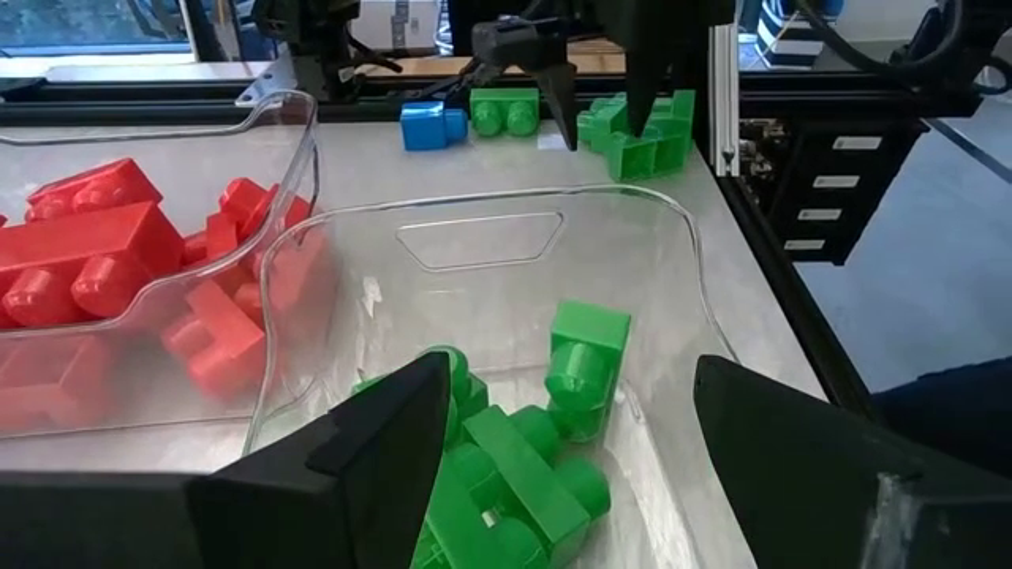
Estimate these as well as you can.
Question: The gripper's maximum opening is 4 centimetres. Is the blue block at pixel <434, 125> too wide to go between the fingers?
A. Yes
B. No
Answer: A.

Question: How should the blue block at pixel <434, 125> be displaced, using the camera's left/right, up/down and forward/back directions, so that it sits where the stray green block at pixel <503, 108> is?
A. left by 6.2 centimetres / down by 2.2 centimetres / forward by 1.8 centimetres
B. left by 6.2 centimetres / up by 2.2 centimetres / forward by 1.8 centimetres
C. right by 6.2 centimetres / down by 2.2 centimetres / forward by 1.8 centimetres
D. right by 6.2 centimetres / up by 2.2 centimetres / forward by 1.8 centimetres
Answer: D.

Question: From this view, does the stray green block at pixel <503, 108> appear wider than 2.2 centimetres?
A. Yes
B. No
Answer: A.

